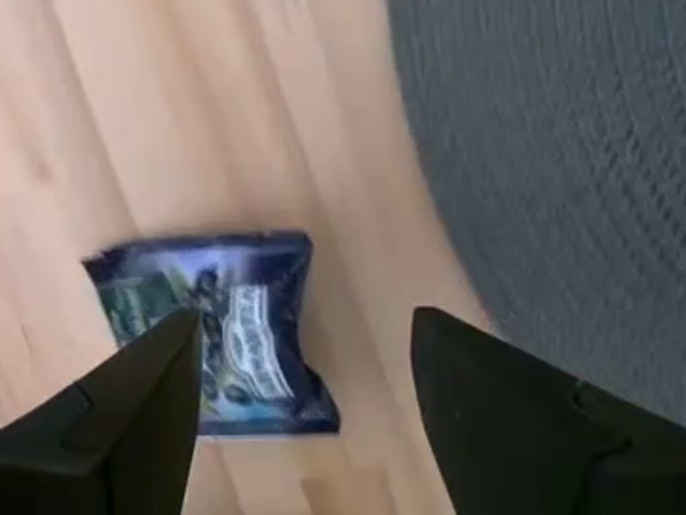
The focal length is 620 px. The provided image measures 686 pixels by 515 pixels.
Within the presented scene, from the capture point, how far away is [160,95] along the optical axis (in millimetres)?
167

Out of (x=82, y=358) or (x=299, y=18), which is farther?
(x=82, y=358)

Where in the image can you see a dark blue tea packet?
[209,331]

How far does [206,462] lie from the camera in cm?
19.7

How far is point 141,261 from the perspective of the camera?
177 millimetres

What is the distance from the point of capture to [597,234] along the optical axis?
0.16m

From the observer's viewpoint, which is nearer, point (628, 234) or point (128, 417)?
point (128, 417)

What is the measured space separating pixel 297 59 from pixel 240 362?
8.2 cm

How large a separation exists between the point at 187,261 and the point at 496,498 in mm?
113

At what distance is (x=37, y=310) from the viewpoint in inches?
7.60

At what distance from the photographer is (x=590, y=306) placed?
0.16 meters

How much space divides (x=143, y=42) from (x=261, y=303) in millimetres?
80

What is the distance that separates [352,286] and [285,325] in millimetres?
24

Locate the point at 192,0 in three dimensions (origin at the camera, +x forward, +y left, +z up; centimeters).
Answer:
(15.9, 4.0, 6.9)

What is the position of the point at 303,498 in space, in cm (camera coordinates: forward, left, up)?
(19.4, 1.3, -7.5)

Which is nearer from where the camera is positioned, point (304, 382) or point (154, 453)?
point (154, 453)

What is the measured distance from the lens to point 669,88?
14.6cm

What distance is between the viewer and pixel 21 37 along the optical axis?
16.9 centimetres
